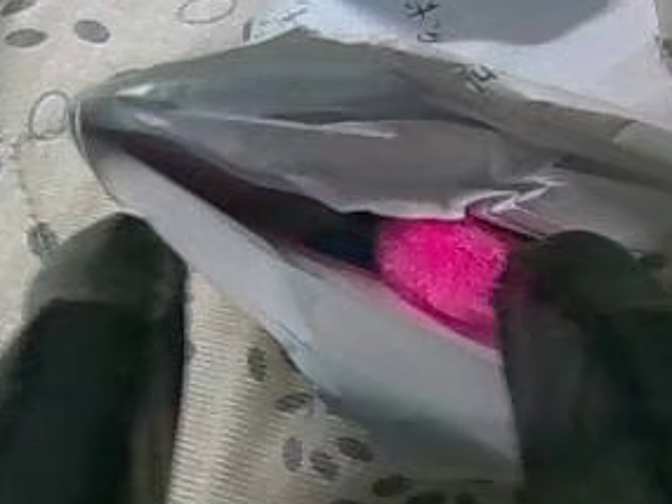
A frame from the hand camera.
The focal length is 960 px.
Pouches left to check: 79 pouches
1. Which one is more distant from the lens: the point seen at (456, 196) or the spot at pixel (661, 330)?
The point seen at (456, 196)
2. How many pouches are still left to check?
79 pouches
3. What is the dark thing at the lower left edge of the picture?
A gripper finger
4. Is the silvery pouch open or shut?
The pouch is open, with its two sides held apart.
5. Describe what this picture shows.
Two dark gripper fingers are at a gray-silver pouch with something bright pink inside, on a pale cloth with a gray leaf-like pattern.
